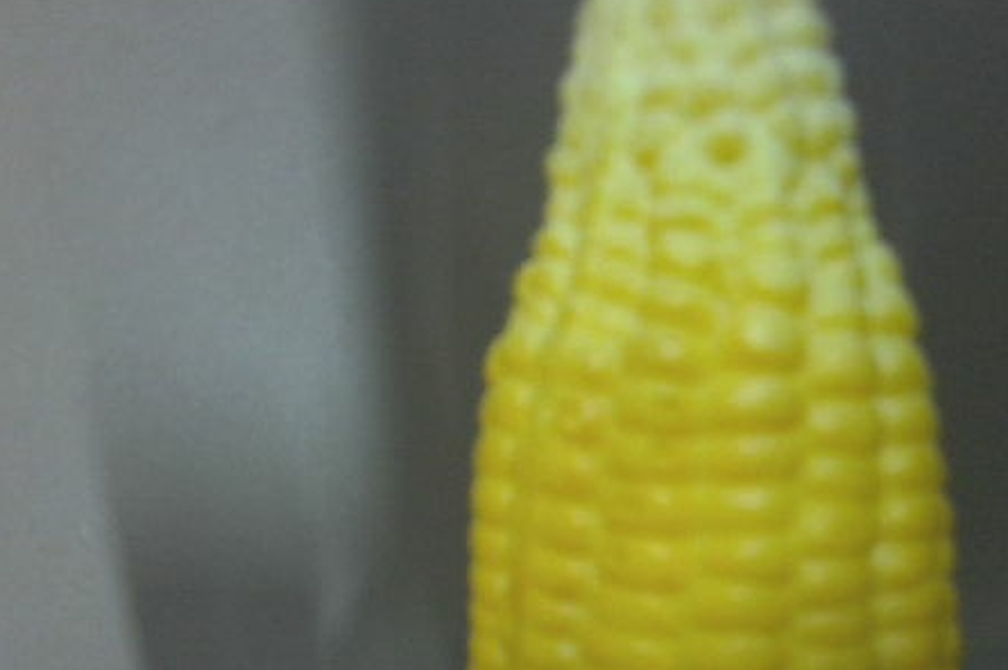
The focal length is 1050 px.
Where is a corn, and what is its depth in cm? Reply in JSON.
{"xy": [710, 560], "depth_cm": 8.6}
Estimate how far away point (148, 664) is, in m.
0.137
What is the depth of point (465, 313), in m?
0.123
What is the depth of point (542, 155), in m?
0.117
